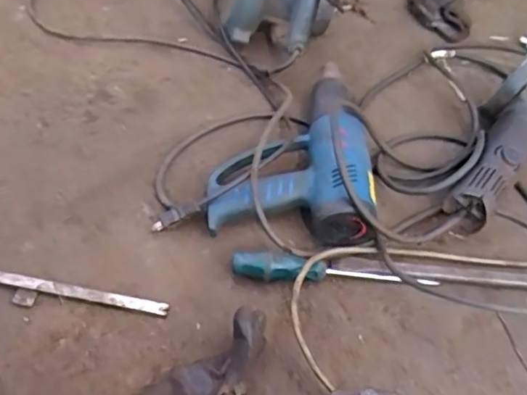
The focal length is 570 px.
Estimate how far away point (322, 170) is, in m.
0.64
